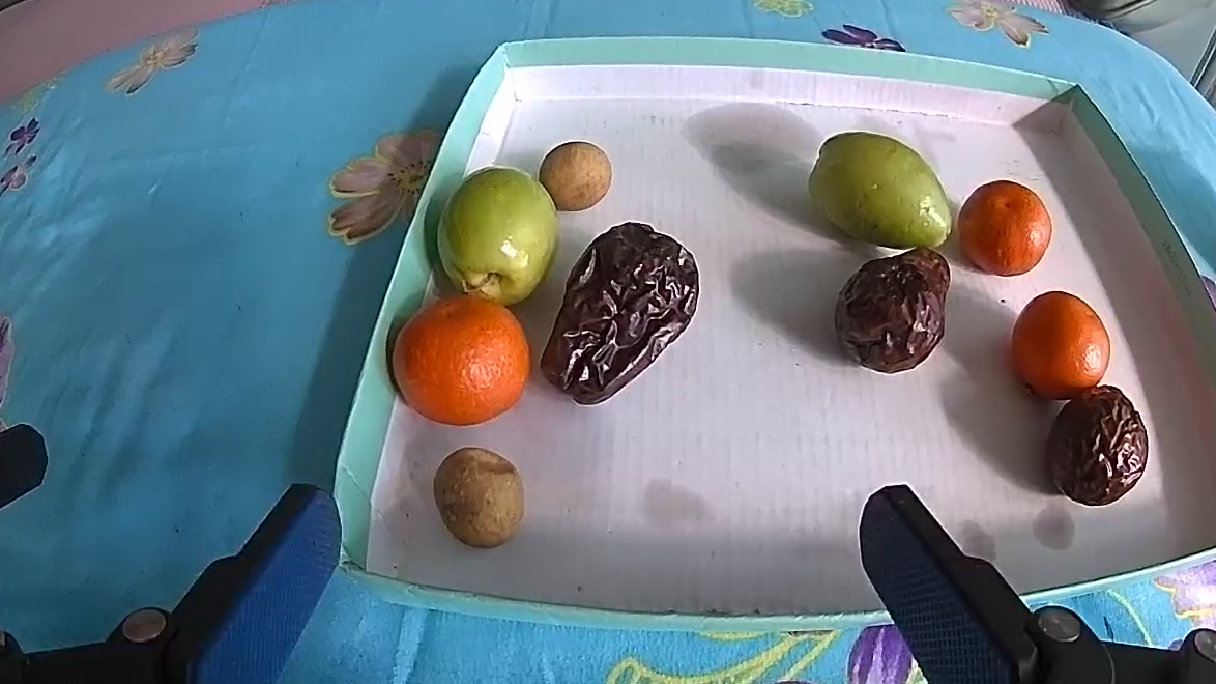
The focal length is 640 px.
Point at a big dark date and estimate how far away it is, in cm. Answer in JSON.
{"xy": [630, 292], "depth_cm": 17.9}
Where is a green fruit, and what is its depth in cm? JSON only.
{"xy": [871, 184], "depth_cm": 19.5}
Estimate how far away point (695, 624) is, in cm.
13.1
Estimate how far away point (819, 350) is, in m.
0.194
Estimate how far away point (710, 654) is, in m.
0.144
